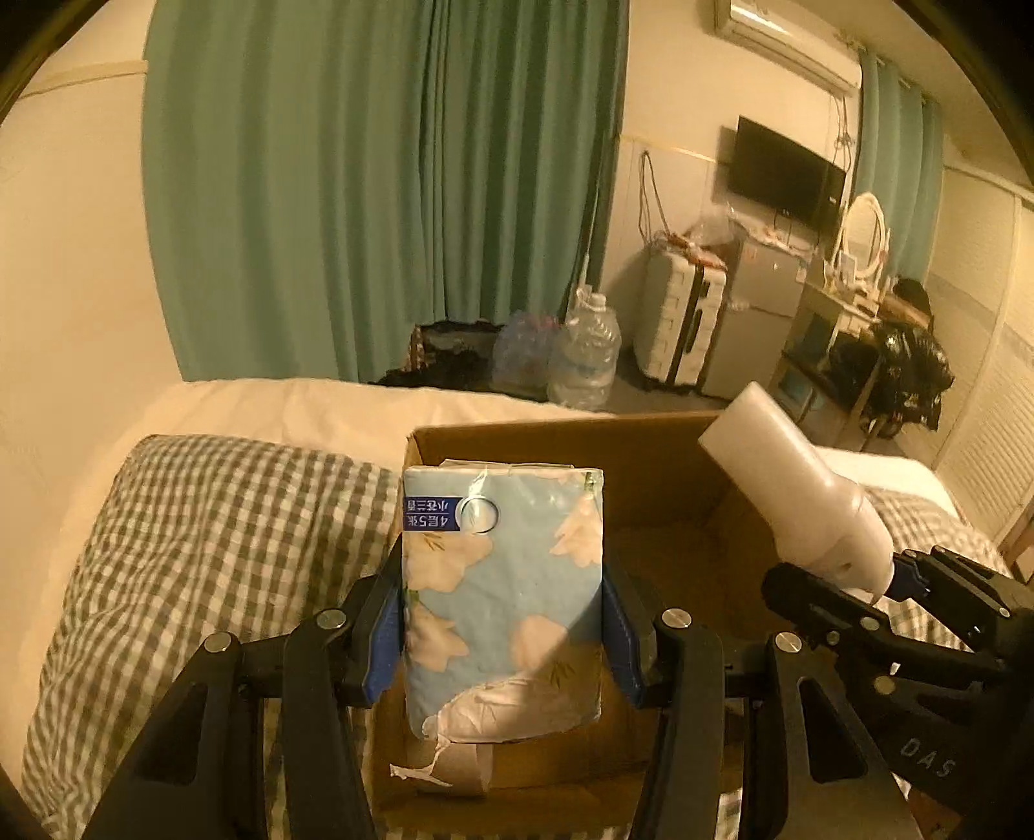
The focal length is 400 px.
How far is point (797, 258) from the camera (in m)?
1.297
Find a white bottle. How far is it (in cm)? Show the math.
Location: (583, 362)
Opposite edges: (555, 343), (617, 357)
Size in pixels = sqrt((617 - 555)^2 + (357 - 343)^2) = 64 px
Physical size: about 24.9 cm
Depth = focal length * physical size / size in pixels = 400 * 24.9 / 64 = 155.6 cm
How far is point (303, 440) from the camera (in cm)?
43.2
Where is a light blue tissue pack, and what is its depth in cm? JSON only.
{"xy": [501, 546], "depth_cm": 8.9}
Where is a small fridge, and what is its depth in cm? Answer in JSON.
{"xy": [766, 278], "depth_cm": 137.3}
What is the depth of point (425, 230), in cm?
175.3
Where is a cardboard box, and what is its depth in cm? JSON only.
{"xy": [684, 529], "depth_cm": 27.7}
